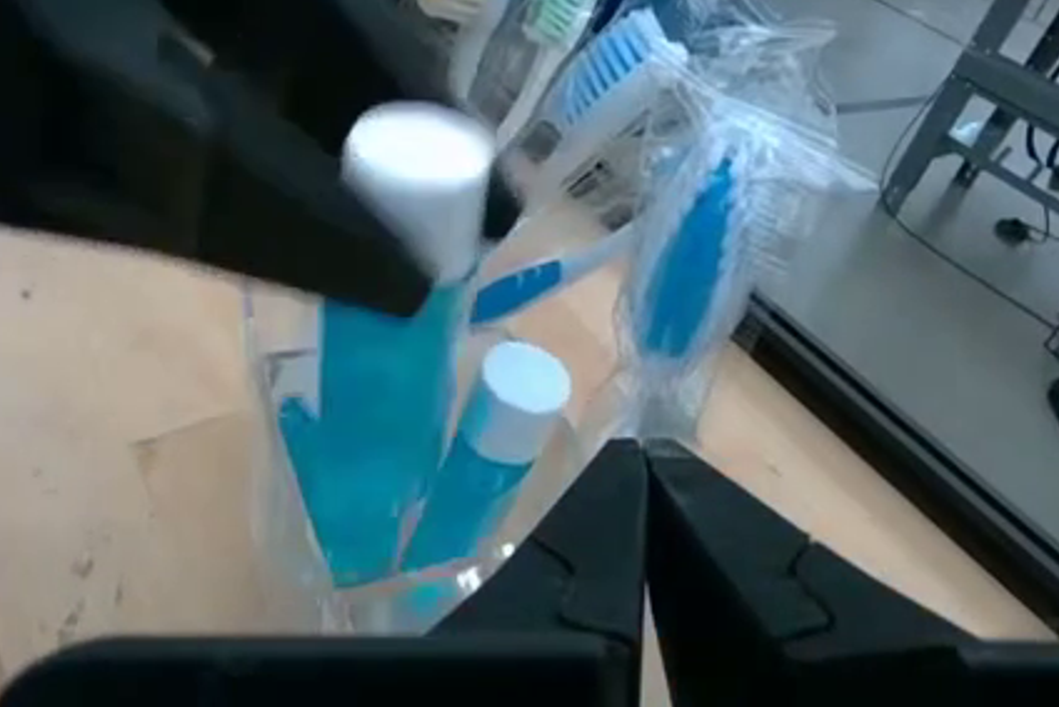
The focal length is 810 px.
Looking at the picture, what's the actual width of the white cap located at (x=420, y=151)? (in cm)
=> 2.6 cm
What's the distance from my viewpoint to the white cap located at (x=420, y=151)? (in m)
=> 0.127 m
